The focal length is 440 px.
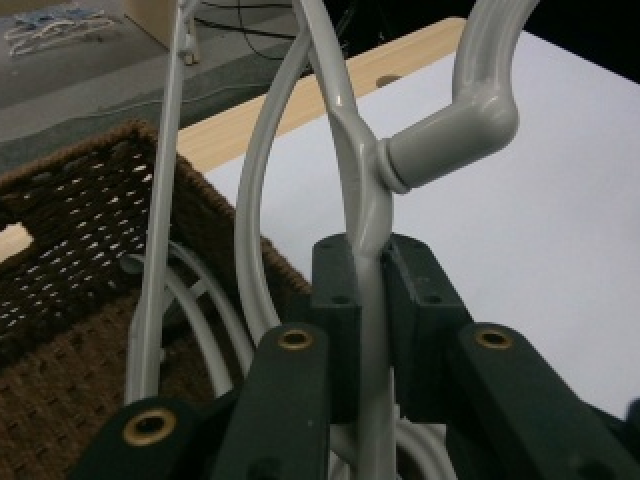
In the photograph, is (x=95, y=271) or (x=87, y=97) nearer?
(x=95, y=271)

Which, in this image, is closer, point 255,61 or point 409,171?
point 409,171

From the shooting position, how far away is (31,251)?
0.273m

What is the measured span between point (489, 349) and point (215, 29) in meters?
2.108

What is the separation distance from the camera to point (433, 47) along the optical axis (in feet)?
2.109

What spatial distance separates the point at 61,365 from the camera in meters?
0.293

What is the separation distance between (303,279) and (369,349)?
0.382ft

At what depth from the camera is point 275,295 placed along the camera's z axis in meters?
0.230

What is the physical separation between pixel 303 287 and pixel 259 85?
1.590 m

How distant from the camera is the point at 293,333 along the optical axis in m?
0.073

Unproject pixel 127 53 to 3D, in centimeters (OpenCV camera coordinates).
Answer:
(-77.1, -74.9, 175.1)

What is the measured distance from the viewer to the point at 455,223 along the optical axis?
1.315ft

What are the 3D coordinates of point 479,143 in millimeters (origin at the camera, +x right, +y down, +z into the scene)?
(33, -20, 90)

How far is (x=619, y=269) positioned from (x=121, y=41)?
6.504ft

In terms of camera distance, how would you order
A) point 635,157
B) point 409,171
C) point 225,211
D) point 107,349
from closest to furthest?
point 409,171, point 225,211, point 107,349, point 635,157

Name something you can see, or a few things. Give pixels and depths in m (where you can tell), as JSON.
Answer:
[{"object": "basket", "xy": [39, 261], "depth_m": 0.281}, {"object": "grey hanger", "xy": [363, 201]}]

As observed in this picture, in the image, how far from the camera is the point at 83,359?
29.6 cm

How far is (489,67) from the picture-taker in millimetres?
90
